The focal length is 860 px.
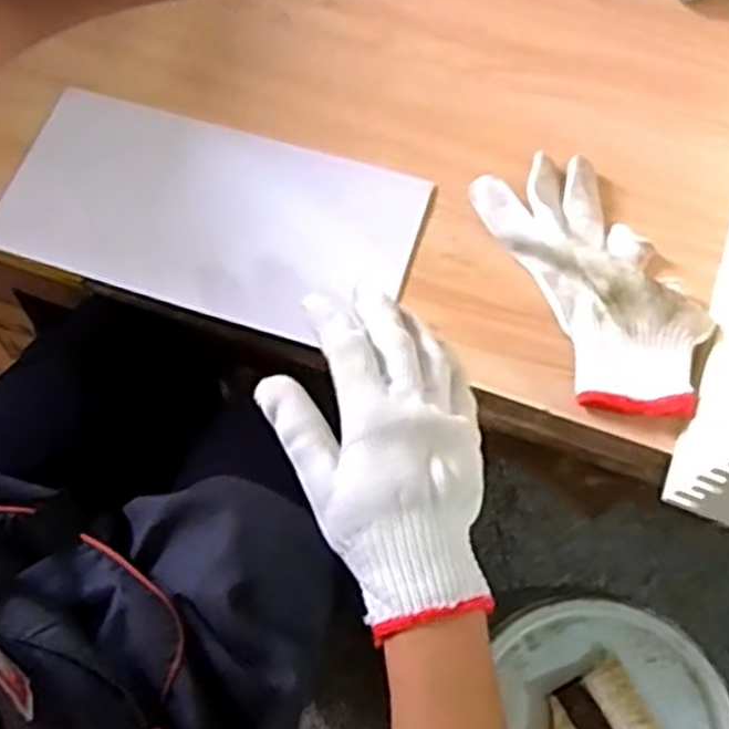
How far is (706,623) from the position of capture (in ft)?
4.243

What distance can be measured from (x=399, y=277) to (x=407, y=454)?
0.573 feet

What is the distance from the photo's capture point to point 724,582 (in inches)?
51.10

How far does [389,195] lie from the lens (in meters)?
0.570

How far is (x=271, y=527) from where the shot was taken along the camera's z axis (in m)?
0.585

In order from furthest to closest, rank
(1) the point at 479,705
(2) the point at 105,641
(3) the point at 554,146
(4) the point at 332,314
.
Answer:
(3) the point at 554,146 → (2) the point at 105,641 → (4) the point at 332,314 → (1) the point at 479,705

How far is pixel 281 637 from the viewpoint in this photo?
0.570 m

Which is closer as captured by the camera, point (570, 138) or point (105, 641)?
point (105, 641)

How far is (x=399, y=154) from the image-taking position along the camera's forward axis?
0.610 meters

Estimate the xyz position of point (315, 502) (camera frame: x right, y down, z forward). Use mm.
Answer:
(-24, 67, 416)

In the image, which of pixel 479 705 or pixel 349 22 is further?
pixel 349 22

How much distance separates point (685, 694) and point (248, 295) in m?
0.549

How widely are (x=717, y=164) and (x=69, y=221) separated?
0.432 metres

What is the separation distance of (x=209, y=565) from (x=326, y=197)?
258 millimetres

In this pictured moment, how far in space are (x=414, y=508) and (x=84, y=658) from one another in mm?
241

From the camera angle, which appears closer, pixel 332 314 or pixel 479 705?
pixel 479 705

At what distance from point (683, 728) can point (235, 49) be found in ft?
2.220

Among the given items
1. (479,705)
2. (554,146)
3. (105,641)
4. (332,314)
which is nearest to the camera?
(479,705)

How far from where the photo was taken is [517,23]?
0.635 m

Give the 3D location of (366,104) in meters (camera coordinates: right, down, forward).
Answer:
(0.001, -0.181, 0.618)

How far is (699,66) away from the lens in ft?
2.109

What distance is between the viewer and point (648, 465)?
53.1 centimetres

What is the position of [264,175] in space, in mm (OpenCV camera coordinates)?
(-64, -121, 562)
